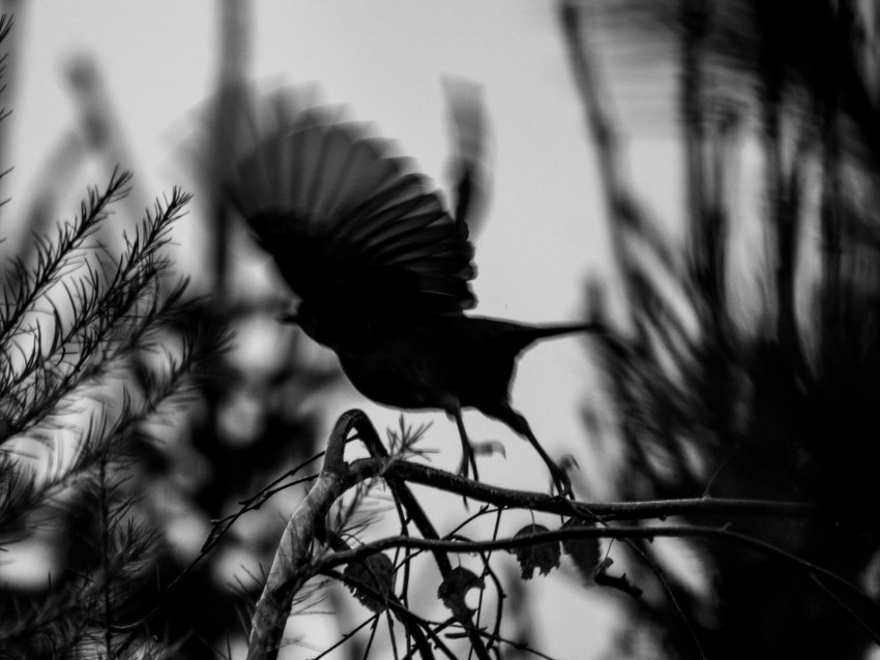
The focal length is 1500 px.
In camera coordinates, the leaf on branch located at column 582, row 551 has a depth of 48.6 centimeters.
